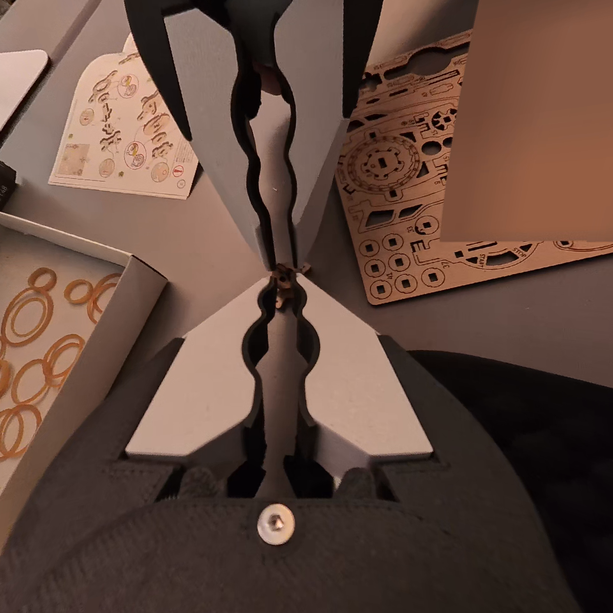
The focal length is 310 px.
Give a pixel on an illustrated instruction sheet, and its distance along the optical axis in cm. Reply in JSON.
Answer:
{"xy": [122, 142], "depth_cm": 23.2}

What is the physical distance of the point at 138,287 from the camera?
16.8 centimetres

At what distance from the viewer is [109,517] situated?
5.2 cm

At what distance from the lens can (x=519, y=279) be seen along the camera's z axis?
5.94 inches

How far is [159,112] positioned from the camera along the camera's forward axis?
0.228 m

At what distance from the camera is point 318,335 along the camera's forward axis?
9.6 centimetres

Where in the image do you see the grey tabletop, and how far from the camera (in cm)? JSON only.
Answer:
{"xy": [219, 223], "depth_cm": 19.7}

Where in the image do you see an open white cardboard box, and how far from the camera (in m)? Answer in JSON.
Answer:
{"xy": [138, 267], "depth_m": 0.164}

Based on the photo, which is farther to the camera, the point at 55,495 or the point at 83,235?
the point at 83,235

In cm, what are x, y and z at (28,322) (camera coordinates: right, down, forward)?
(-18.7, 1.1, 19.8)

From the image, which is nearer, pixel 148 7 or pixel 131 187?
pixel 148 7

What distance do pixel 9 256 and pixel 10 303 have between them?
4.5 centimetres

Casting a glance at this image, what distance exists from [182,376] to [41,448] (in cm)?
12.0

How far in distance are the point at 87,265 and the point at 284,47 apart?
0.597 feet

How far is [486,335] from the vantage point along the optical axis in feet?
0.476

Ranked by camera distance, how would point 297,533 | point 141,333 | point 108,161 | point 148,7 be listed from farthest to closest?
point 108,161 → point 141,333 → point 148,7 → point 297,533

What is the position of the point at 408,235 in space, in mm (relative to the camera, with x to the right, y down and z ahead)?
(52, -37, 167)

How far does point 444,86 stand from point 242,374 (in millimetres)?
213

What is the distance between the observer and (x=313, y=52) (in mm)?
114

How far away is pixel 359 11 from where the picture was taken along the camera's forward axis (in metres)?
0.109
